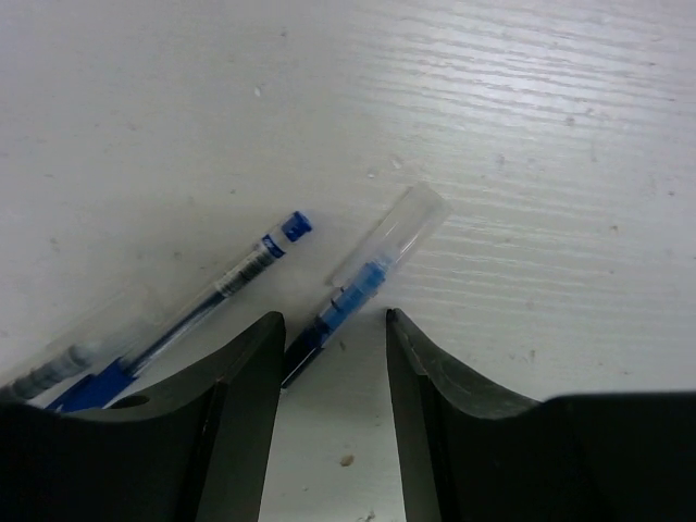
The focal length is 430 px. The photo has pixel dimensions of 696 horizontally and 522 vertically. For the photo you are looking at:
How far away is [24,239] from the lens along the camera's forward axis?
0.147 metres

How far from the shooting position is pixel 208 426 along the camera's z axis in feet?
0.232

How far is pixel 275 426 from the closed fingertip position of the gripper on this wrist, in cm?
4.7

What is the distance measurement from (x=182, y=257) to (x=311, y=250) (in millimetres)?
45

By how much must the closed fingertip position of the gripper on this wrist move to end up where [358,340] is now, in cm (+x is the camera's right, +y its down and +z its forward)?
(0.8, 0.8, 0.2)

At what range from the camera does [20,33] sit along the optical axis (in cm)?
13.4

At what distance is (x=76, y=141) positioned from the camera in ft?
0.460

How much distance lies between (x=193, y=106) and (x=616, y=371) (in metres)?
0.171

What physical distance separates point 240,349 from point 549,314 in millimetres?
105

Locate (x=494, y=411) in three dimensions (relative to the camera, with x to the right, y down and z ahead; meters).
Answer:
(0.013, 0.013, 0.039)

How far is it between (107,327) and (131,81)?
0.085 meters

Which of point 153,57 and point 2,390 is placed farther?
point 2,390

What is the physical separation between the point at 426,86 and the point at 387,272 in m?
0.061

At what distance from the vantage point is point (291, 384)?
0.508ft

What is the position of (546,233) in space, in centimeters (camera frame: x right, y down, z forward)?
(6.5, -1.0, 14.2)

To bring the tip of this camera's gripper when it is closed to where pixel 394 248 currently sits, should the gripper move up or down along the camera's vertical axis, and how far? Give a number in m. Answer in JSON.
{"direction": "up", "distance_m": 0.024}

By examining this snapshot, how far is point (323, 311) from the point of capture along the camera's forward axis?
14.9 cm

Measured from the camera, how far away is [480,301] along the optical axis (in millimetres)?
147

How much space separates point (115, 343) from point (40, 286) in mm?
33

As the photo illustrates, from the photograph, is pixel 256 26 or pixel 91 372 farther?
pixel 91 372

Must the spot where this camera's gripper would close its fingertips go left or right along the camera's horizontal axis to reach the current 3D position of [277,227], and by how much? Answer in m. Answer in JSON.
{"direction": "left", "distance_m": 0.019}

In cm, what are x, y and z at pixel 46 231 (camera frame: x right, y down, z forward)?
(-10.5, -1.1, 14.6)

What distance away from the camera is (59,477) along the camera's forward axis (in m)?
0.039

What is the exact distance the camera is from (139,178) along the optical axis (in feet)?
0.466
